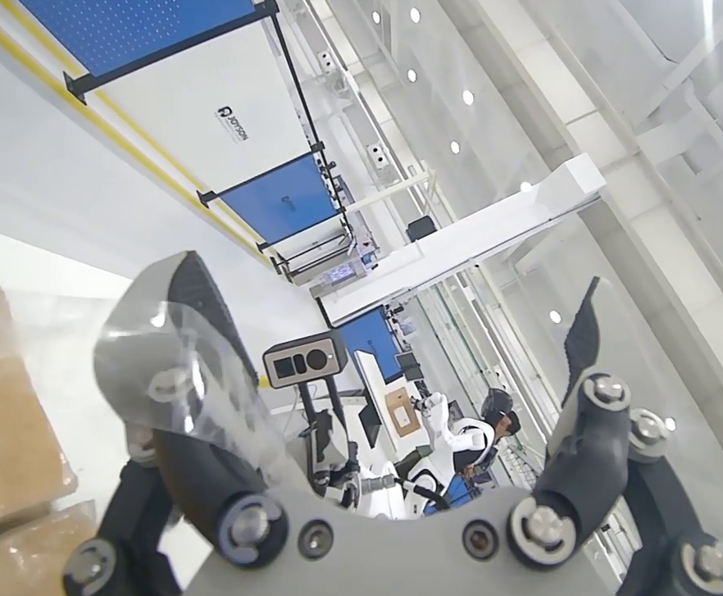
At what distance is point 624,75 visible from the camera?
5.078 m

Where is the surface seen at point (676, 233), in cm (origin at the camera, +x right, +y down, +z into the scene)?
(483.1, -97.0, 541.6)

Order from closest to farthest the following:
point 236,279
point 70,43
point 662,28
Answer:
point 70,43, point 236,279, point 662,28

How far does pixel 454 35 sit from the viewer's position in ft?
20.295

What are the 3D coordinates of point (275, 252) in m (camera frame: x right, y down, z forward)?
(-0.972, -0.533, 4.577)

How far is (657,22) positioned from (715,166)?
2174 mm

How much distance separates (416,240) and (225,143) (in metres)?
3.691

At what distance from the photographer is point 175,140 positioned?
2.554 meters

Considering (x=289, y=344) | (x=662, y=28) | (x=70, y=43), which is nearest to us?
(x=289, y=344)

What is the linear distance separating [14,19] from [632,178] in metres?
6.932

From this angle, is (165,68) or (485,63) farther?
(485,63)

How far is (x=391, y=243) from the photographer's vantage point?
662.2cm

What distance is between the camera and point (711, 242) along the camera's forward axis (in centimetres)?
532.5

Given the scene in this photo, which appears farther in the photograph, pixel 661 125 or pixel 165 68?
pixel 661 125

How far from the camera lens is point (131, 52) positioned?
1926 millimetres

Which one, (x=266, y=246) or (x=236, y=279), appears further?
(x=266, y=246)

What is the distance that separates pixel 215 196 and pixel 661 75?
233.64 inches

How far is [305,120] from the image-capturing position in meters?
2.816

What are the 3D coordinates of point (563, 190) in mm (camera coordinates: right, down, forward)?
(3079, -1632, 5586)

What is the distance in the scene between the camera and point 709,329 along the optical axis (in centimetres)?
521.9

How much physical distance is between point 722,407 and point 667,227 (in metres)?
2.955

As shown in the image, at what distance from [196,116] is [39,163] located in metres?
1.055

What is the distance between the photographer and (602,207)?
19.596 feet
